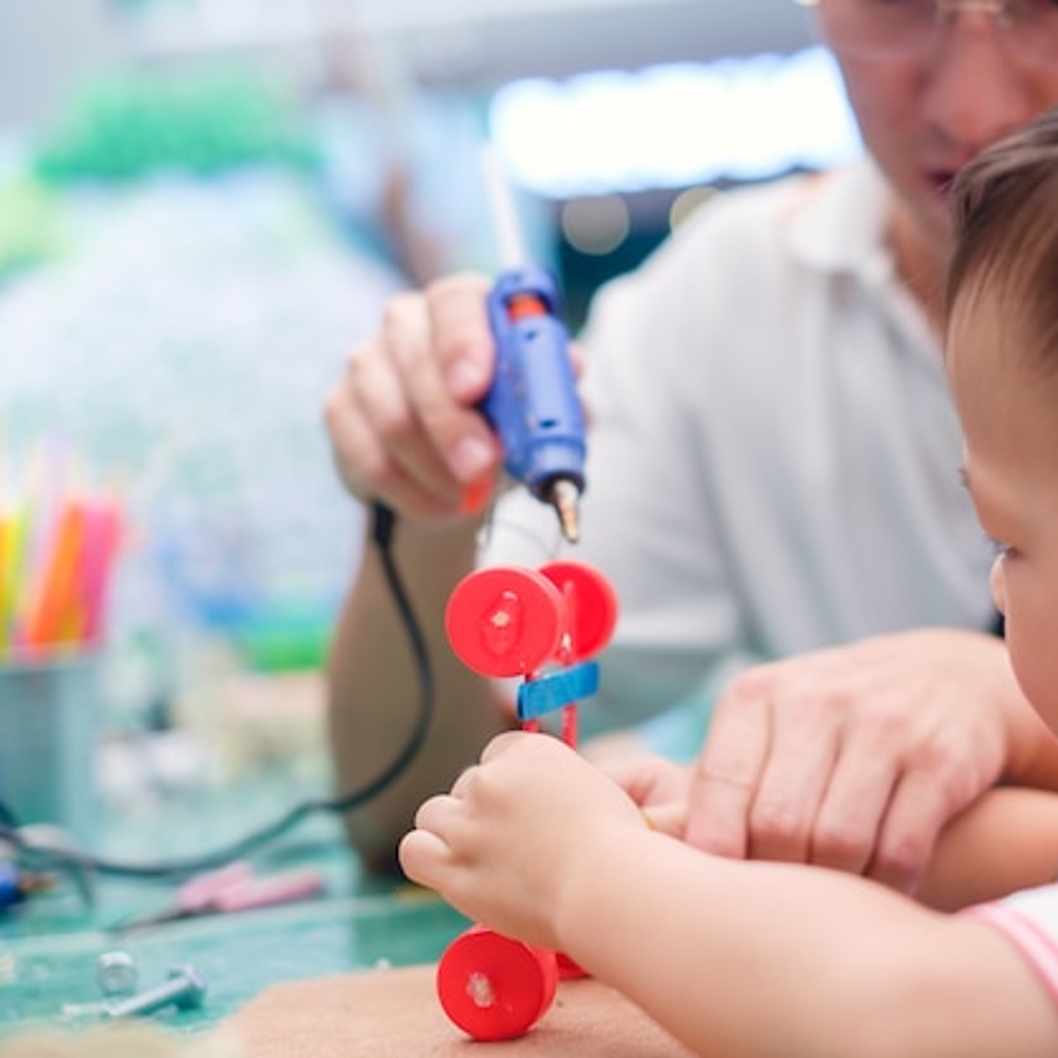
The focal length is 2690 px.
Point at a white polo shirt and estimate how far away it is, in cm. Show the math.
Location: (764, 450)
Endpoints: (704, 698), (825, 176)
Apparent span = √((825 - 704)² + (698 - 176)²) = 536 px
Real span ≈ 27.8 cm
Depth = focal length · real span / apparent span = 2690 · 27.8 / 536 = 139.5 cm
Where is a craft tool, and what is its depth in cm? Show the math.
Location: (531, 374)
Endpoints: (485, 150), (572, 541)
Apparent span = √((572 - 485)² + (541 - 150)²) = 401 px
Real span ≈ 14.2 cm
Depth = focal length · real span / apparent span = 2690 · 14.2 / 401 = 95.3 cm
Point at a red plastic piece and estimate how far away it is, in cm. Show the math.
Location: (496, 985)
Endpoints: (437, 973), (554, 998)
Apparent span = √((554 - 437)² + (998 - 973)²) = 120 px
Real span ≈ 3.5 cm
Depth = focal length · real span / apparent span = 2690 · 3.5 / 120 = 78.5 cm
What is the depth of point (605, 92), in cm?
207.3
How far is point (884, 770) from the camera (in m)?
0.866
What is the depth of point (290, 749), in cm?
143.9
